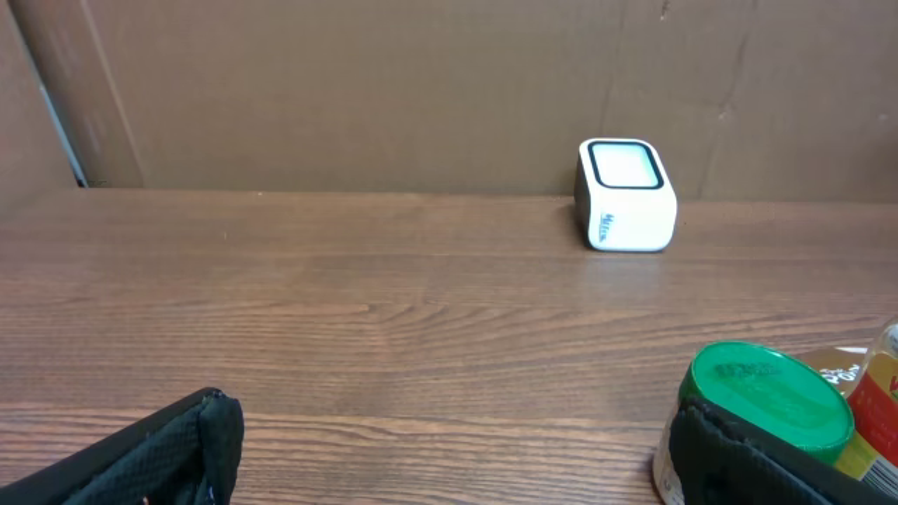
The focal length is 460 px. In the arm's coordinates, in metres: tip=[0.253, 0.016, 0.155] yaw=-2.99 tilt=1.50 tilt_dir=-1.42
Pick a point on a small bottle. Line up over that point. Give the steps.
Small bottle: at (867, 460)
Spot straight below the gripper: below the image
Gap right in the image ≈ 0.193 m
Gap up in the image ≈ 0.066 m
Image right, in the arm's axes = (cos(yaw), sin(yaw)) = (cos(-2.99), sin(-2.99)) = (-0.989, -0.151)
Image up, in the arm's axes = (-sin(yaw), cos(yaw)) = (0.151, -0.989)
Move = gap right × image right + gap up × image up = 0.193 × (-0.989, -0.151) + 0.066 × (0.151, -0.989) = (-0.181, -0.094) m
Goal = tip + move = (0.253, 0.016) + (-0.181, -0.094) = (0.072, -0.078) m
Distance to move = √((-0.181)² + (-0.094)²) = 0.204 m
Lined up to begin with (within 0.02 m)? 0.204 ≥ 0.02, so no
